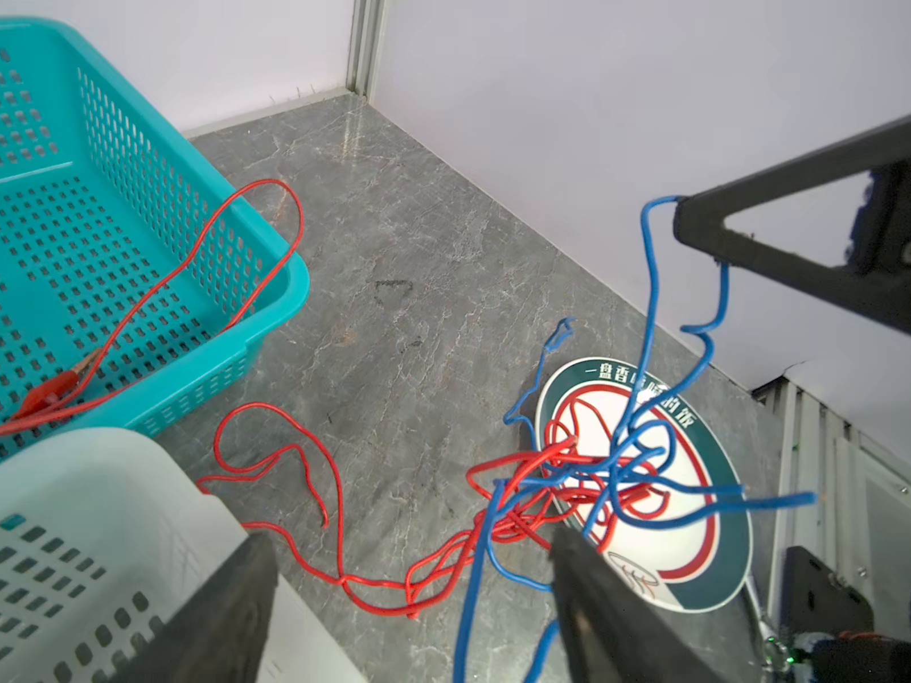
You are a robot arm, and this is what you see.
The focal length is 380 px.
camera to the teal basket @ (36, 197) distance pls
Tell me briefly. 34.4 cm or so.
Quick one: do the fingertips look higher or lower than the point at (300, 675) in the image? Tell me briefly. The fingertips are higher in the image.
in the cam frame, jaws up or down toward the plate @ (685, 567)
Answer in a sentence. The answer is down.
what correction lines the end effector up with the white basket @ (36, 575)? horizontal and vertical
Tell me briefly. Just 16.6 cm left and 8.0 cm down.
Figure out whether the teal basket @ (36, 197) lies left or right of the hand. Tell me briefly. Confirmed: left.
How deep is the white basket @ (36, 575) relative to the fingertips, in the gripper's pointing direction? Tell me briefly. Around 5.0 cm forward.
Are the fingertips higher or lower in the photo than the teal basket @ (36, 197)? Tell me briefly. In the photo, the fingertips appear lower than the teal basket @ (36, 197).
